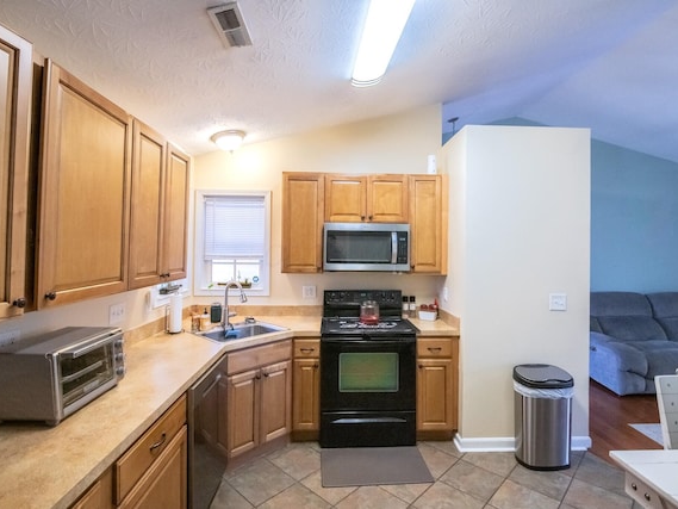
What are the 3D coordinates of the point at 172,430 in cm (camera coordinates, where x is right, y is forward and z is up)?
(-73, 144, -78)

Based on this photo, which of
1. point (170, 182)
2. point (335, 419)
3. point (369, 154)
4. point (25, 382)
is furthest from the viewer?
point (369, 154)

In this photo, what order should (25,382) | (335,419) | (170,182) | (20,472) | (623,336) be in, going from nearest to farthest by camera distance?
(20,472) → (25,382) → (170,182) → (335,419) → (623,336)

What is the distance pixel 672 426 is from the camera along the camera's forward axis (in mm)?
1373

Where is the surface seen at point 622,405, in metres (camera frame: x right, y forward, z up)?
(2.88, 3.31, -1.54)

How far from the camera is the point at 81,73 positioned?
1.56 meters

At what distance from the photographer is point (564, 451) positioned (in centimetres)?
228

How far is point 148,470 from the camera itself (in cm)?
124

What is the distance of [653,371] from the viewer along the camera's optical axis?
3.44m

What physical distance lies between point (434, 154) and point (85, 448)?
3225 mm

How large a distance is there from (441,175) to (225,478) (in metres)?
2.85

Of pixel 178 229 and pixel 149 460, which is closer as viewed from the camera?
pixel 149 460

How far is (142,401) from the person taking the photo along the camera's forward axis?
134cm

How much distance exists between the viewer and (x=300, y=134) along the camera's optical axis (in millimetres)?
3179

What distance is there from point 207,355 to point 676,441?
2.28 meters

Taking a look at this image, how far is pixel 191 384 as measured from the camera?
1.61 metres

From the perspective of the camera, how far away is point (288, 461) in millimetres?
2358

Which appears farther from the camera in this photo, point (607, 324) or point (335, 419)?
point (607, 324)

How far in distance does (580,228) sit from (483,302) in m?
0.95

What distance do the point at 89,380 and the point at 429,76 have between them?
288cm

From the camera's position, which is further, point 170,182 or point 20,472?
point 170,182

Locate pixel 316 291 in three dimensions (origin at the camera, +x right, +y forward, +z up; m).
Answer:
(-0.22, 3.15, -0.36)

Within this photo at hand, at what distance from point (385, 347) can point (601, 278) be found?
3902mm
